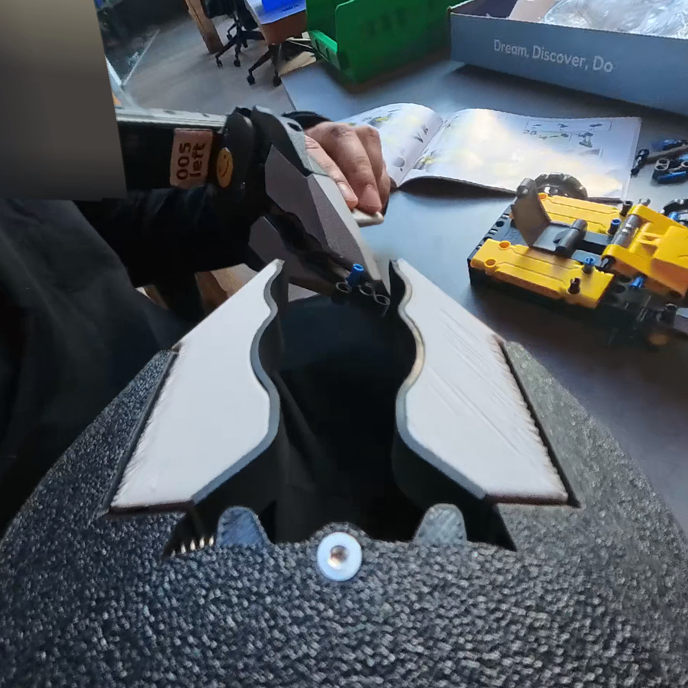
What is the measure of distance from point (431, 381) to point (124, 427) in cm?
6.1

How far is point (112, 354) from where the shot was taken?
25.0 cm

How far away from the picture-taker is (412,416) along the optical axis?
78 millimetres

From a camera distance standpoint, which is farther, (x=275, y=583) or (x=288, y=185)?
(x=288, y=185)

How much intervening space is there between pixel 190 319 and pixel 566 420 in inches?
19.76

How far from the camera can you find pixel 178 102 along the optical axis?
3.300 m

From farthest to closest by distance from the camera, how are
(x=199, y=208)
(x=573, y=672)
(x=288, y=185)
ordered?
(x=199, y=208) → (x=288, y=185) → (x=573, y=672)

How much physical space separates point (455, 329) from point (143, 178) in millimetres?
213

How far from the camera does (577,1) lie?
39.2 centimetres

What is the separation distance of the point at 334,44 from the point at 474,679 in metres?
0.688

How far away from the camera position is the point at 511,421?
0.078 meters

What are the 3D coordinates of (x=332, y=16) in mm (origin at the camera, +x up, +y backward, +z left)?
(580, -640, 21)

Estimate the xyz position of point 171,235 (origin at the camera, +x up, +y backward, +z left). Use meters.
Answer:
(0.108, -0.380, 0.171)

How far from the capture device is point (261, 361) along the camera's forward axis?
0.092m

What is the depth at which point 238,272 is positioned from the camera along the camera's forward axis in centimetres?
129.7

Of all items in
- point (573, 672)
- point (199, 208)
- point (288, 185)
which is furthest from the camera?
point (199, 208)

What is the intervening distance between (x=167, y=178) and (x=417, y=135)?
0.270 m

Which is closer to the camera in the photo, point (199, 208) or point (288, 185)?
point (288, 185)

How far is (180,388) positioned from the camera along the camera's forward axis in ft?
0.273

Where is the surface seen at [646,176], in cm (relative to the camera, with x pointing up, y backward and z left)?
(12.8, -28.8, -23.0)

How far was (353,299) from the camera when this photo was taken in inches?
7.01

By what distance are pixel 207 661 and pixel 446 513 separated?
0.036 m
